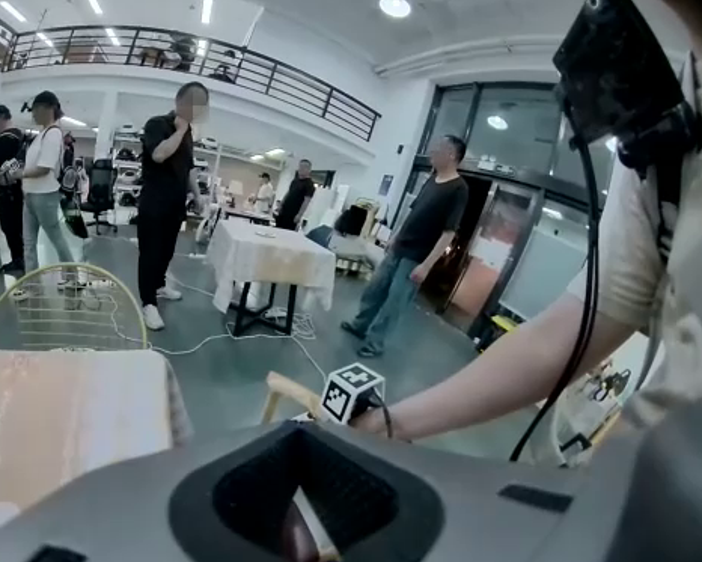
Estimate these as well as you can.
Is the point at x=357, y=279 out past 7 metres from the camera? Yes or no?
No
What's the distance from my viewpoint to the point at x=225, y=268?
113.2 centimetres
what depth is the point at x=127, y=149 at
245.9 centimetres
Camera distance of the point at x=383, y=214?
459.4 centimetres
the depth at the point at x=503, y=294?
324.7 centimetres
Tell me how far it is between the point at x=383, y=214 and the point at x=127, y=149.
486.5 centimetres
